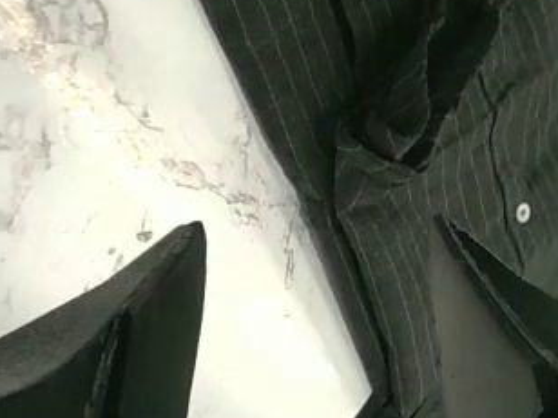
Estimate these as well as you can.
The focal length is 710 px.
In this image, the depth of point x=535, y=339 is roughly 8.6 centimetres.
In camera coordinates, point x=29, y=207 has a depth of 25.4 centimetres.
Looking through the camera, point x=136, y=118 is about 27.3 centimetres away.
